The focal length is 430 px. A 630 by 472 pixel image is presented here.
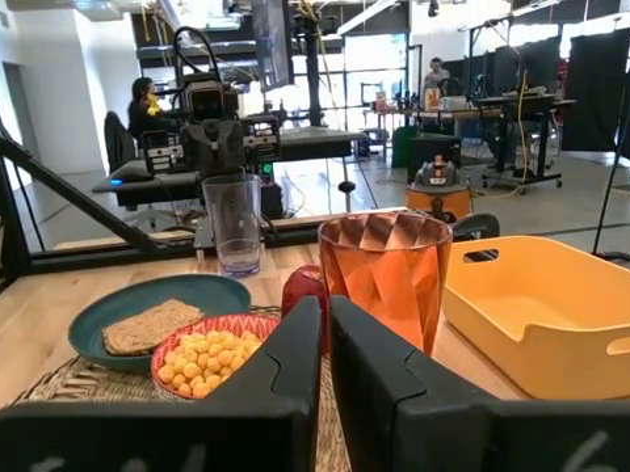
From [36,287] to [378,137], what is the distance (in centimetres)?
521.0

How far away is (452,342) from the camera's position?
0.450 m

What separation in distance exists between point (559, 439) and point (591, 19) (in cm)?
632.0

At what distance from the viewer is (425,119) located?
5.244 metres

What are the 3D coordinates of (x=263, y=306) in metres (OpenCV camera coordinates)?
(-0.068, 0.091, 0.547)

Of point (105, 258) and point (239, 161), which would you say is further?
point (105, 258)

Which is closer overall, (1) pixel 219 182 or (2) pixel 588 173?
(1) pixel 219 182

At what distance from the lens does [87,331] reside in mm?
443

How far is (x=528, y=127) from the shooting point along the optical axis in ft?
15.219

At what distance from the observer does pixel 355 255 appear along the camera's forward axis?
26.7 centimetres

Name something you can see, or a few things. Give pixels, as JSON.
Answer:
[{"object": "clear glass", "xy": [231, 223]}]

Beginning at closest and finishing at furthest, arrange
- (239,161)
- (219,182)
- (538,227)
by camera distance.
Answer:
(239,161) < (219,182) < (538,227)

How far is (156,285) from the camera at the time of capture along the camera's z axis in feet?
1.748

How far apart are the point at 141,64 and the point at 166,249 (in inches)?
203.78

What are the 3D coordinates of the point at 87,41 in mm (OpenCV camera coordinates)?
(-2733, -2341, 4907)

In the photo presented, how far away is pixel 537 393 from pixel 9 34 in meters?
6.214

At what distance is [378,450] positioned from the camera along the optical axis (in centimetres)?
6.8

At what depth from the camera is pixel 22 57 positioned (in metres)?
4.792
